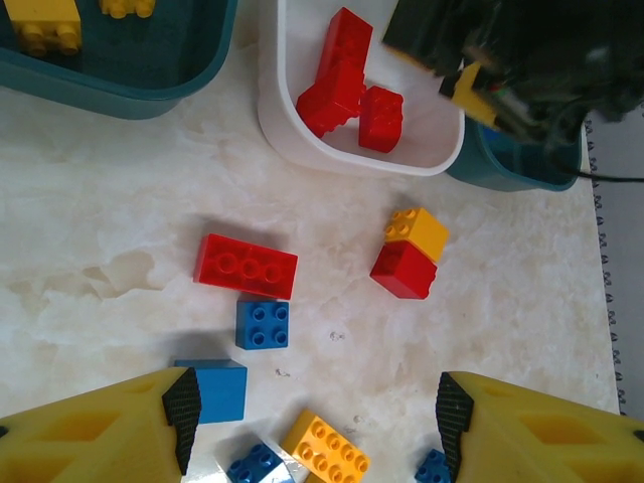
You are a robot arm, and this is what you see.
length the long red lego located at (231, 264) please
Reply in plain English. Judging from the image, the long red lego located at (231, 264) is about 0.066 m long.
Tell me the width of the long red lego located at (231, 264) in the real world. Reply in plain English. Measured across, the long red lego located at (231, 264) comes to 0.030 m.
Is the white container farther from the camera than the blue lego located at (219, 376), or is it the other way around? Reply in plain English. Of the pair the white container and the blue lego located at (219, 376), the one farther out is the white container.
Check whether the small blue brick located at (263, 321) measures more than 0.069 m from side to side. No.
